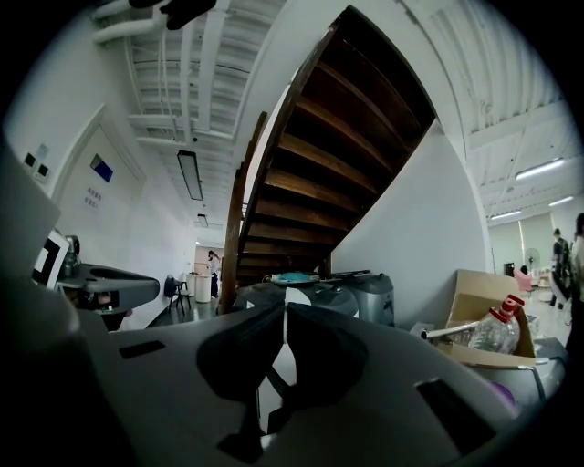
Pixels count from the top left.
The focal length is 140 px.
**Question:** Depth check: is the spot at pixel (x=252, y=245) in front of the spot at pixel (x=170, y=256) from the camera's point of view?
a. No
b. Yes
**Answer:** b

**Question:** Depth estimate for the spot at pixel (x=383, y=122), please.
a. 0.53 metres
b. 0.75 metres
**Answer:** b

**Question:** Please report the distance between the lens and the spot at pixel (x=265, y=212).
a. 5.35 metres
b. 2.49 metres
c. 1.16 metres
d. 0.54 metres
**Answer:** c

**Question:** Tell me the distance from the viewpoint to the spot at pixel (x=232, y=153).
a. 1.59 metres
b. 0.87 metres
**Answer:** a

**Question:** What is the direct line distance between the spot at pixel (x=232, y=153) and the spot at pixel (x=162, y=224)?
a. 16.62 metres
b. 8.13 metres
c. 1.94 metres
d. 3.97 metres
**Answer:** c

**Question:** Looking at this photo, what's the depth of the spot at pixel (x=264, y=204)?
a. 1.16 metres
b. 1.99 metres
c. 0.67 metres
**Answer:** a

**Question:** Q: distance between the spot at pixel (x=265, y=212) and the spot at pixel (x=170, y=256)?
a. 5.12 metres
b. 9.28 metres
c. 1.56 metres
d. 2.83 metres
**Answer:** d

